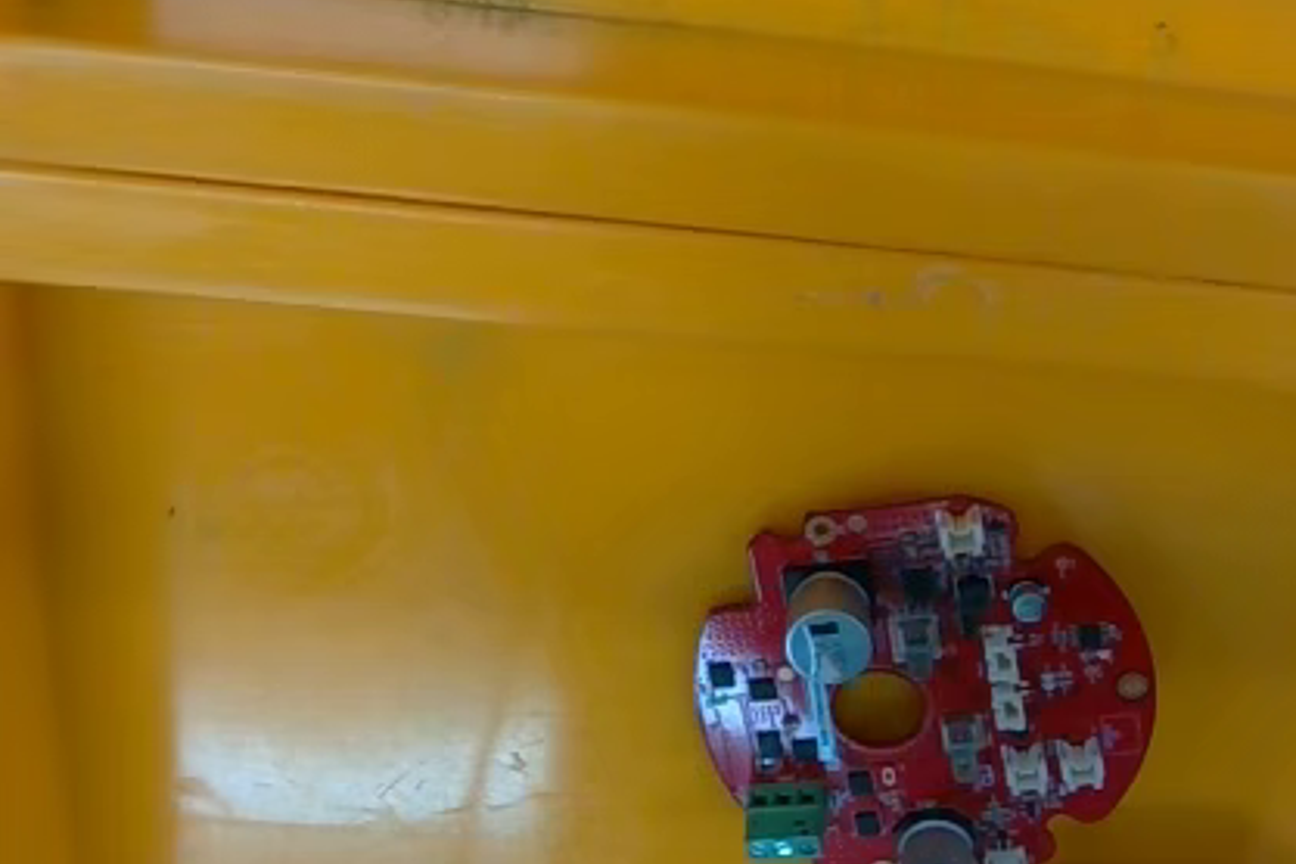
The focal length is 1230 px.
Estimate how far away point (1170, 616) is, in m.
0.253
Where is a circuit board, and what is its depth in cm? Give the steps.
Location: (1020, 691)
Edges: (697, 693), (1154, 693)
Size in the image = 1154 - 697 = 457 px
True size ~ 9.1 cm
Distance = focal length * true size / size in the image = 1230 * 9.1 / 457 = 24.5 cm
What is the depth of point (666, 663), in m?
0.252
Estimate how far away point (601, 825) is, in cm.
26.6
